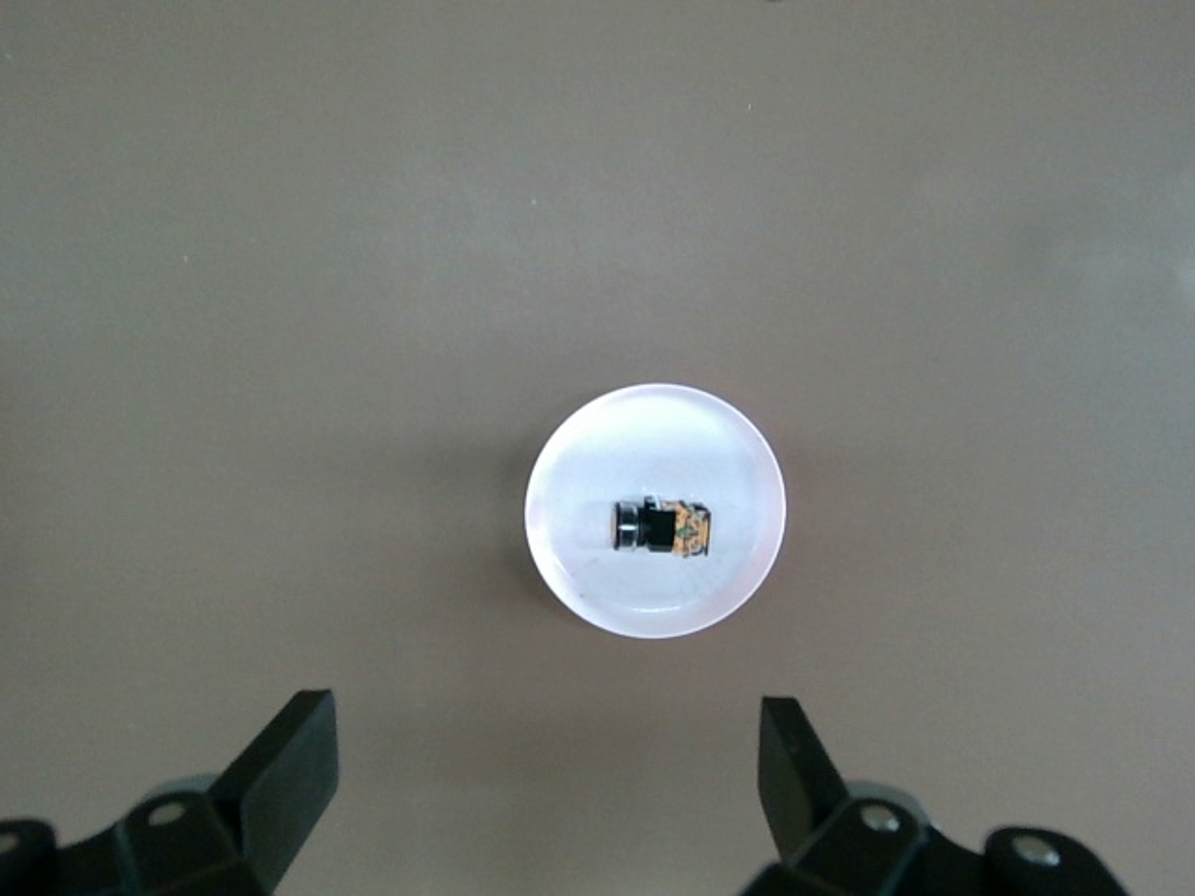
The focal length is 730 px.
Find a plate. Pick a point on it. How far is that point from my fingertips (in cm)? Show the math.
Where the fingertips would meet: at (554, 714), depth ≈ 16.4 cm
Plate: at (658, 439), depth ≈ 52.1 cm
Forward = object depth − fingertip depth = 52.1 − 16.4 = 35.7 cm
Right of the fingertips ≈ 5.1 cm
Down from the fingertips ≈ -6.8 cm
Straight-line distance = √(forward² + right² + down²) = √(35.7² + 5.1² + (-6.8)²) = 36.7 cm
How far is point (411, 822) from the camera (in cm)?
56.2
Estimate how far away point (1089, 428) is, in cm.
53.6
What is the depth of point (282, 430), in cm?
51.3
